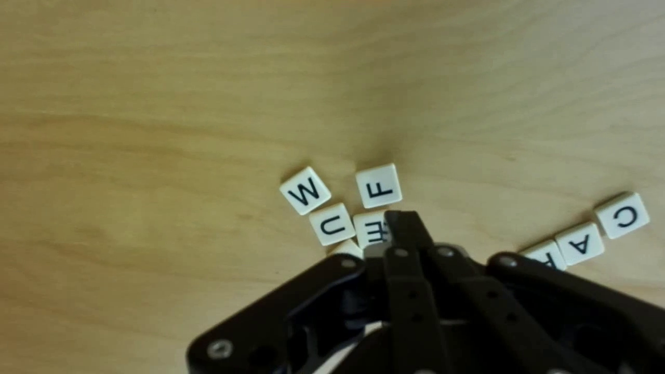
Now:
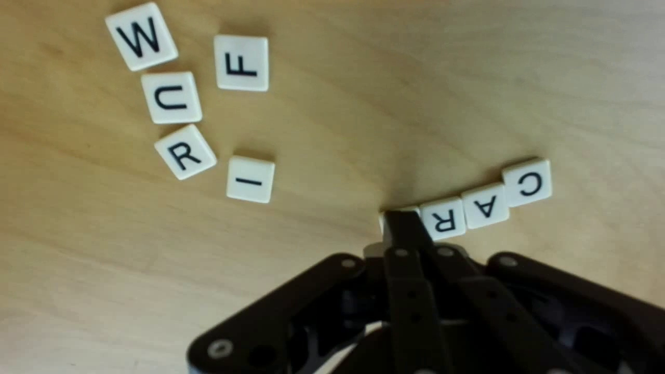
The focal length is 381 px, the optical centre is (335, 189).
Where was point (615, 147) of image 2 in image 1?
out of view
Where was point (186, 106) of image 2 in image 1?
[344, 228]
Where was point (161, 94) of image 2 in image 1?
[325, 225]
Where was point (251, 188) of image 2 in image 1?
hidden
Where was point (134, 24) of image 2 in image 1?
[299, 185]
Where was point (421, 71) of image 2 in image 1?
[522, 147]
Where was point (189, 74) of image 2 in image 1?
[342, 205]
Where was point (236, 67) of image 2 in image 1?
[376, 191]
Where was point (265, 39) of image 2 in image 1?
[392, 164]
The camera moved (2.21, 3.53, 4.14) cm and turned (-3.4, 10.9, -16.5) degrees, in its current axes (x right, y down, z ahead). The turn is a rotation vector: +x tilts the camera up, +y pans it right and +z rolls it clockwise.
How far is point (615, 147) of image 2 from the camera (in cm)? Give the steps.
Match in image 1: out of view, so can't triangulate
Depth ≈ 15.9 cm
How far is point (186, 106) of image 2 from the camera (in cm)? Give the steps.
Match in image 1: (344, 228)
Lens distortion: small
Corrected for the turn = (344, 228) rotated by (3.4, -10.9, 16.5) degrees = (264, 196)
Disparity in y = 196 - 106 = 90 px
Pixels from centre = 196 - 189 = 7 px
Depth = (focal length * move down - pixels from centre * move ahead) / disparity = (381 * 3.53 - 7 * 4.14) / 90 = (1344.93 - 28.98) / 90 = 1315.95 / 90 = 14.6 cm
